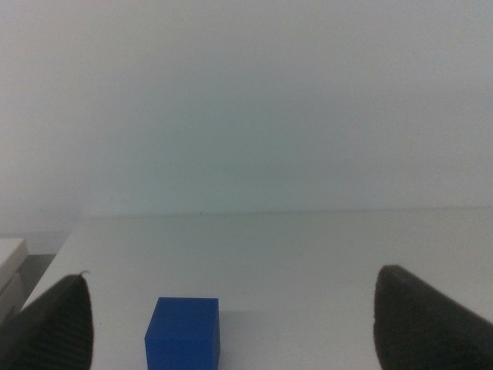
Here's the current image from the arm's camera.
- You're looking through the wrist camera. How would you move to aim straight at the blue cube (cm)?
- left 3cm and down 15cm
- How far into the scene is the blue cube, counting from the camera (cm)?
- roughly 34cm
